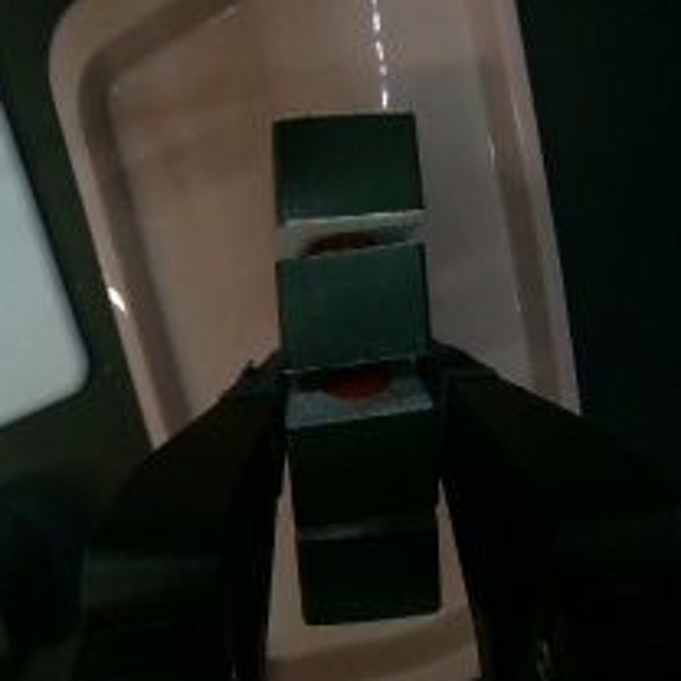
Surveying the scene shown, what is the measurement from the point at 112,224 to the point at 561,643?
19.7cm

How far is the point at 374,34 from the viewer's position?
205mm

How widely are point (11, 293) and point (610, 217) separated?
0.261 m

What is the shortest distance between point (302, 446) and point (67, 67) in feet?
0.563

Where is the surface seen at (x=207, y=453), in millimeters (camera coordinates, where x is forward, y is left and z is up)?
(91, 24, -15)

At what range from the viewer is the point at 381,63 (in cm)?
20.7

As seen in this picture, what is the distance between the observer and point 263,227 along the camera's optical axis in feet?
0.712

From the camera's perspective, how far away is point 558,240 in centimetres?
22.0

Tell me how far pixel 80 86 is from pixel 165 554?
0.181 m

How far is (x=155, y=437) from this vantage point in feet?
0.732

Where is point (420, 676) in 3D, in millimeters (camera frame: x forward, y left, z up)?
(250, -38, -121)

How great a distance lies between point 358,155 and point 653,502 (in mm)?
69

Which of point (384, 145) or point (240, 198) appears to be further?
point (240, 198)

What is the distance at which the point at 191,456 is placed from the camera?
90mm

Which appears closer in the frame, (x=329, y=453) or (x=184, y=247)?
(x=329, y=453)

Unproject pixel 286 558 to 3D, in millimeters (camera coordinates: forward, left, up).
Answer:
(246, 26, -77)

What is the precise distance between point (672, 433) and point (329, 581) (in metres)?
0.204

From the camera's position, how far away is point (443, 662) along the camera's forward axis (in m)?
0.250

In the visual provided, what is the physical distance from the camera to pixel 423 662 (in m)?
0.251

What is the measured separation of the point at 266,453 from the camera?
0.338 ft

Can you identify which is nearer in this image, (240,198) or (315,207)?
(315,207)
